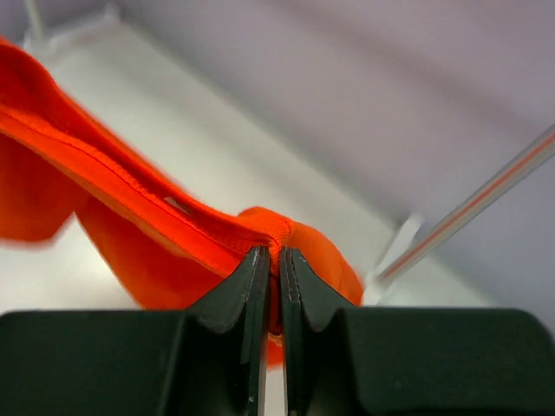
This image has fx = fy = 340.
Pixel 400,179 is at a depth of 65.7 centimeters.
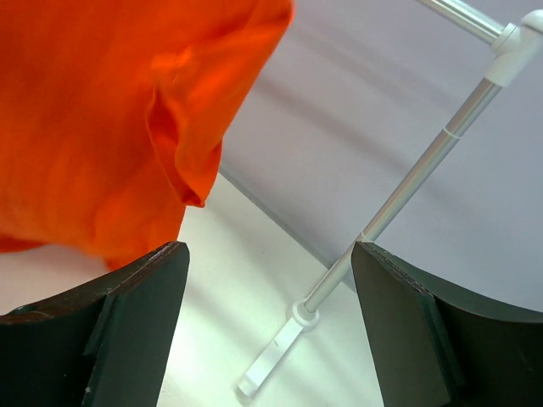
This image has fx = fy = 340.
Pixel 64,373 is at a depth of 6.4 centimeters.
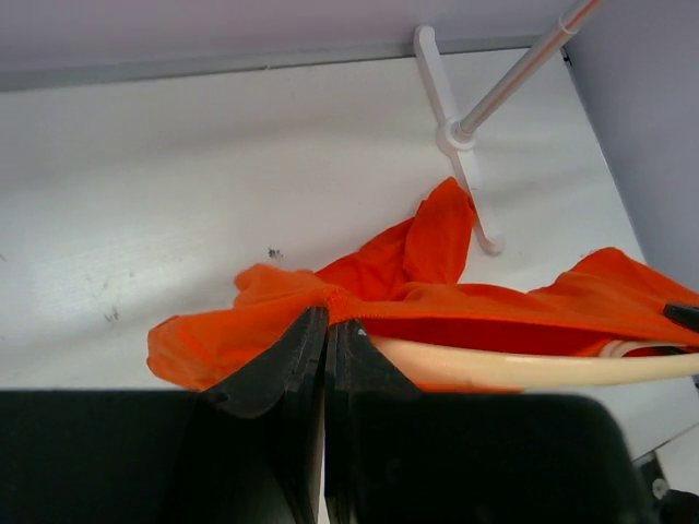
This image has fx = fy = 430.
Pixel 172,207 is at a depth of 52.2 centimeters.
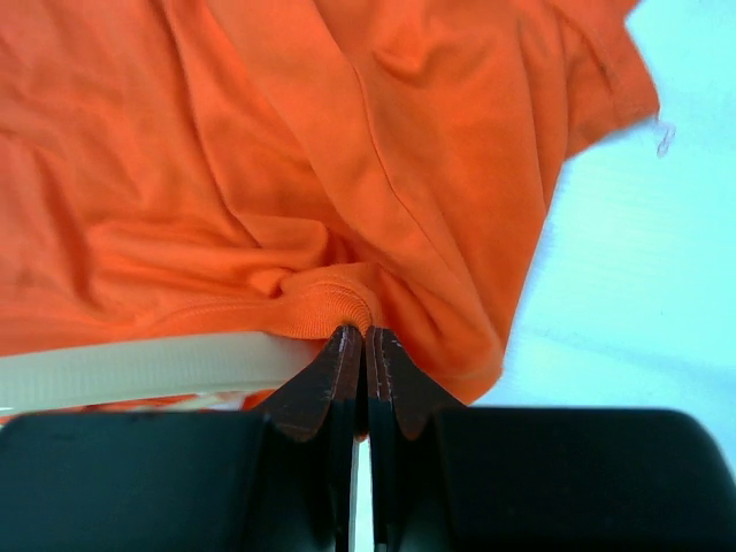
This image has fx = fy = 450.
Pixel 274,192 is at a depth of 19.6 centimeters.
